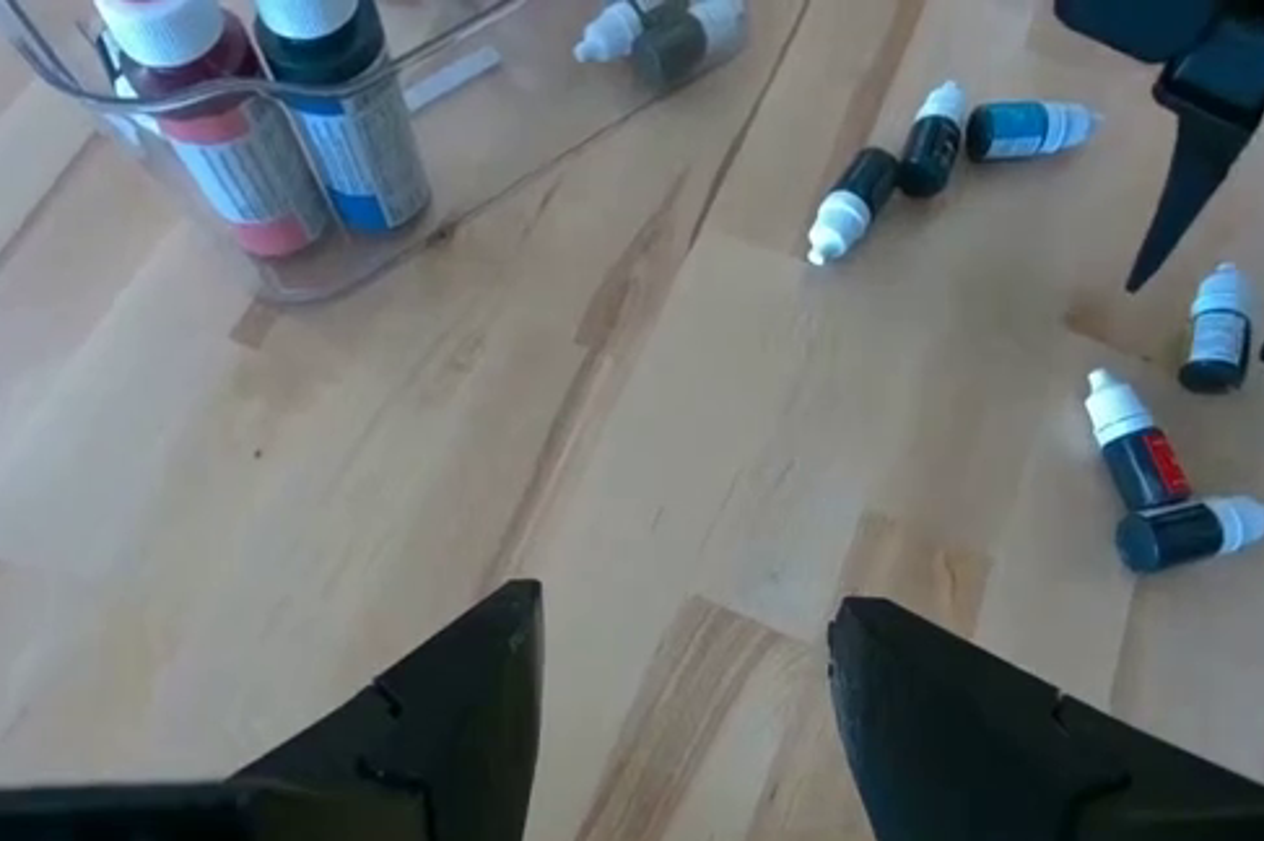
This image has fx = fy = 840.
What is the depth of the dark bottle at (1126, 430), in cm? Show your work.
Actual size ≈ 4.9 cm
Endpoints: (1097, 369), (1161, 505)
Size in pixels = √((1161 - 1097)² + (505 - 369)²) = 150 px
Distance from the camera = focal length · actual size / size in pixels = 840 · 4.9 / 150 = 27.4 cm
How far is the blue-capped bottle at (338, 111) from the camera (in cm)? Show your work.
Actual size ≈ 3.1 cm
Endpoints: (300, 124), (401, 92)
Size in pixels = √((401 - 300)² + (124 - 92)²) = 106 px
Distance from the camera = focal length · actual size / size in pixels = 840 · 3.1 / 106 = 24.6 cm
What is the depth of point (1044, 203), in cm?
31.2
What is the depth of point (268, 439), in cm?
27.5
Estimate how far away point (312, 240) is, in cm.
29.5
